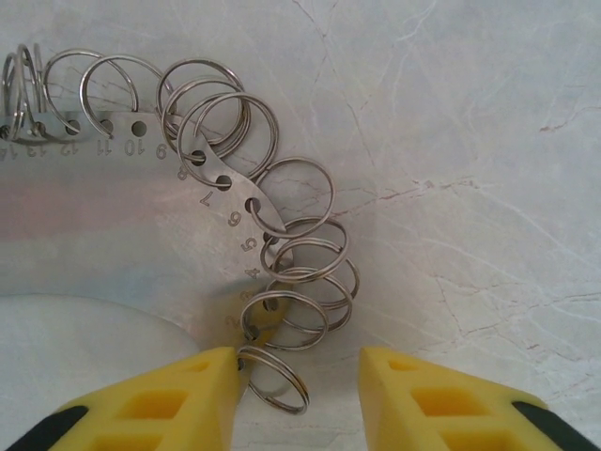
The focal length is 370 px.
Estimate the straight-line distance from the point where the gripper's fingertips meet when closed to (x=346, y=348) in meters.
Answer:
0.02

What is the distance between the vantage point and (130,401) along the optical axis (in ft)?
0.22

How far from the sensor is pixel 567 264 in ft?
0.32

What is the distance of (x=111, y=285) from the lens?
10.4 cm

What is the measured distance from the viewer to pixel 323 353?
0.334ft

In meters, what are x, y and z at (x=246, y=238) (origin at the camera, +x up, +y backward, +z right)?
(-0.003, -0.100, -0.013)

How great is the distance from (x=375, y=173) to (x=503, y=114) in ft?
0.12

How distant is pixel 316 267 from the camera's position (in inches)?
3.98

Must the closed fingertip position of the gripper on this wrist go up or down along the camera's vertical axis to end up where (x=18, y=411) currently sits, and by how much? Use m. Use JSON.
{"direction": "down", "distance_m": 0.019}

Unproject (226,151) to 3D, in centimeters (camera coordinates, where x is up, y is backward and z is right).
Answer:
(2.0, -10.1, -1.9)

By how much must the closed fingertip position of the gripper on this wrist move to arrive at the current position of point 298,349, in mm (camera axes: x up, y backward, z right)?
(2, -8, 0)

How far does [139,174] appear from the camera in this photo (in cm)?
10.0

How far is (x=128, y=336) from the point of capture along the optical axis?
0.10m

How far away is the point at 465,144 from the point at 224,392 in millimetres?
86

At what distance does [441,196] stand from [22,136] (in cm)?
11.8

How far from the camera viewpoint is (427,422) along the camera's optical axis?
2.32 inches

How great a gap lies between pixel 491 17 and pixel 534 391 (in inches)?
3.95

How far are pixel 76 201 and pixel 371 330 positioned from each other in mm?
90

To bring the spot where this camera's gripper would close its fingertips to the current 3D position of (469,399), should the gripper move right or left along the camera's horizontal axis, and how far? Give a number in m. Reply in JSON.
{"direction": "right", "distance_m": 0.032}

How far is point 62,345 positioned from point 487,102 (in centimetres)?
13.7

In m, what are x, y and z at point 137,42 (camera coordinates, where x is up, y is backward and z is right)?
(0.052, -0.103, -0.045)

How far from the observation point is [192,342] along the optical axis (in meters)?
0.10
